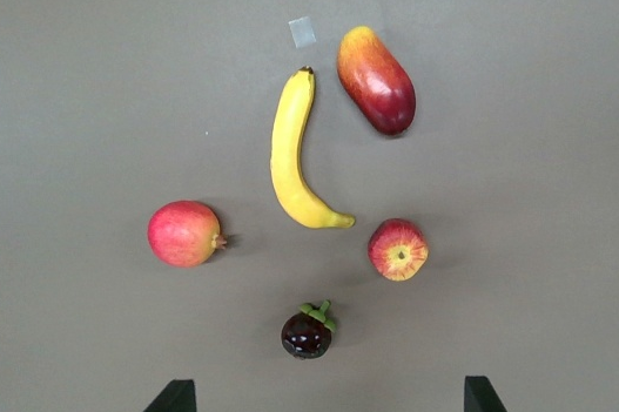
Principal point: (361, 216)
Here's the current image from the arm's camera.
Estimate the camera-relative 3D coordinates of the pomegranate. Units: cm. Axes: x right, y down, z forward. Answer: (-19.4, 2.1, 49.9)
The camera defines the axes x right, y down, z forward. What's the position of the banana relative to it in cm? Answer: (-6.9, -1.3, 52.9)
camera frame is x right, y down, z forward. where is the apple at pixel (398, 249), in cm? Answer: (4.1, 3.7, 50.9)
